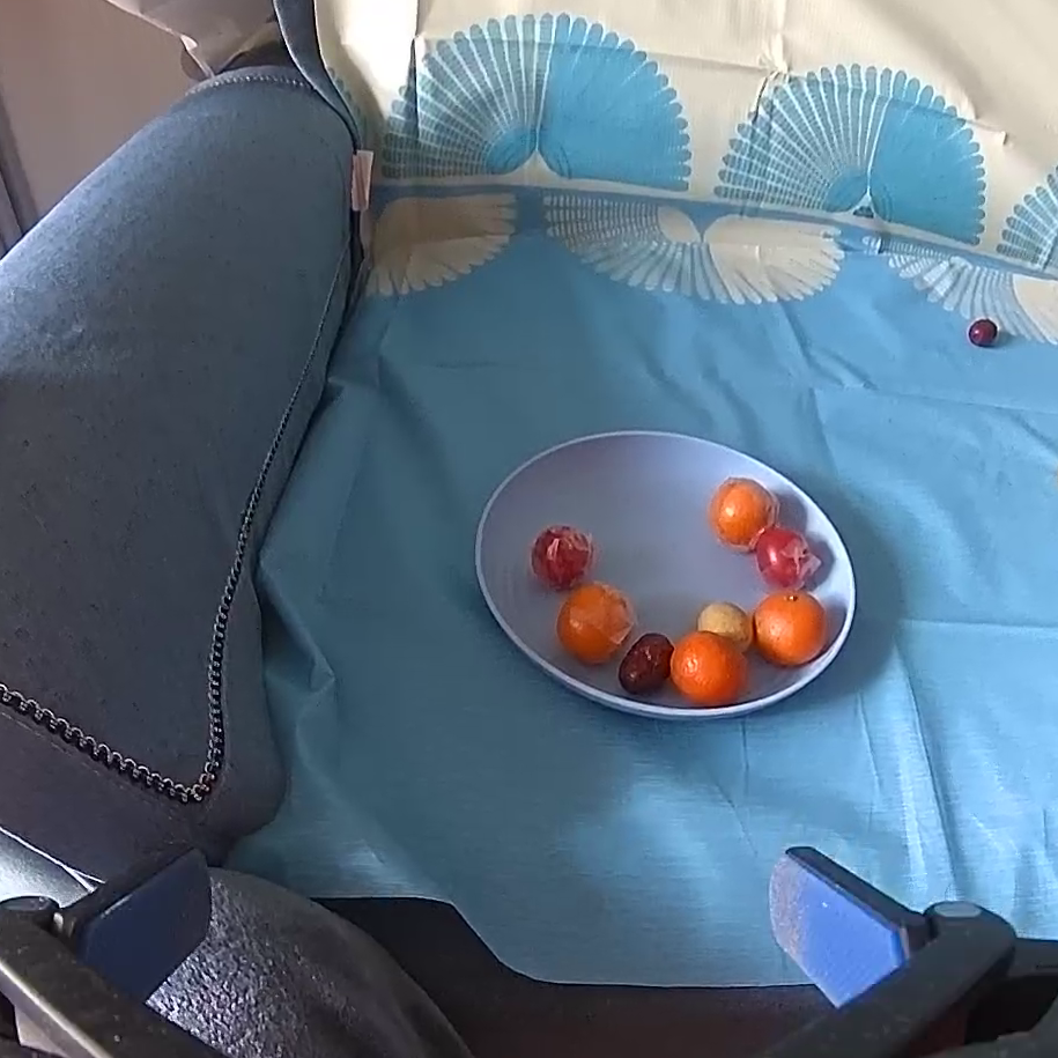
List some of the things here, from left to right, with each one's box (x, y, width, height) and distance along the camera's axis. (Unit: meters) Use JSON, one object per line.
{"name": "light purple plate", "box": [476, 431, 378, 288], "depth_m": 0.482}
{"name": "red wrapped candy", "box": [531, 526, 63, 66], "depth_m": 0.431}
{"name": "orange fruit", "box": [556, 582, 78, 84], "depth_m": 0.399}
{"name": "dark red berry", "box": [619, 632, 54, 64], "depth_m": 0.397}
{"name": "orange fruit", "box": [669, 631, 80, 77], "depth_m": 0.381}
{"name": "orange fruit", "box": [709, 478, 69, 72], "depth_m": 0.446}
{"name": "orange fruit", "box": [753, 591, 78, 76], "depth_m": 0.399}
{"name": "red wrapped candy", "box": [753, 526, 68, 65], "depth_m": 0.432}

